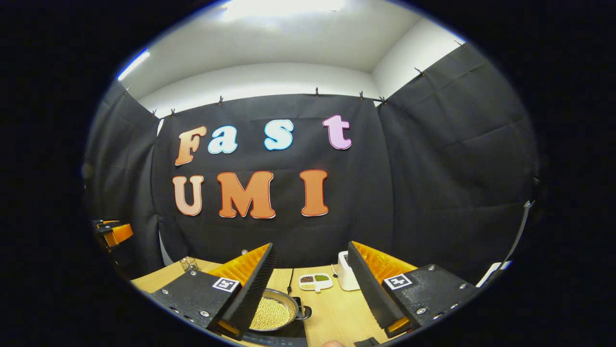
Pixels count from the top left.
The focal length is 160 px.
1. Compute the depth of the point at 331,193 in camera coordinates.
83.3 cm.
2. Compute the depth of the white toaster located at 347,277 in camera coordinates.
42.7 cm.
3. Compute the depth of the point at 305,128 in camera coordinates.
89.7 cm.
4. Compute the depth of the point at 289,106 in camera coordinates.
92.5 cm.
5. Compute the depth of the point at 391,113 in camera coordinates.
100.8 cm.
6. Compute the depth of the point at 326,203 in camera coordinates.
81.7 cm.
